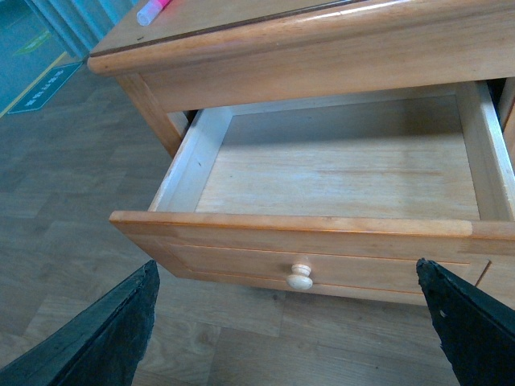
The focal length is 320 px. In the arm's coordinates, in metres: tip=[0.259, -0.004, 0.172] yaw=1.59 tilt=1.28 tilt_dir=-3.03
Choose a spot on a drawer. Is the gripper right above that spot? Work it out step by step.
Drawer: at (241, 233)
Spot straight below the gripper: below the picture
Error right in the picture ≈ -0.062 m
Error up in the picture ≈ 0.110 m
Picture right, in the arm's axes = (cos(yaw), sin(yaw)) = (cos(1.59), sin(1.59)) = (-0.019, 1.000)
Picture up, in the arm's axes = (-sin(yaw), cos(yaw)) = (-1.000, -0.019)
Move = error right × picture right + error up × picture up = -0.062 × (-0.019, 1.000) + 0.110 × (-1.000, -0.019) = (-0.109, -0.064) m
Target = tip + move = (0.259, -0.004) + (-0.109, -0.064) = (0.150, -0.068) m
Length of the move = √((-0.109)² + (-0.064)²) = 0.126 m
Lined up (within 0.02 m)? 0.126 ≥ 0.02, so no
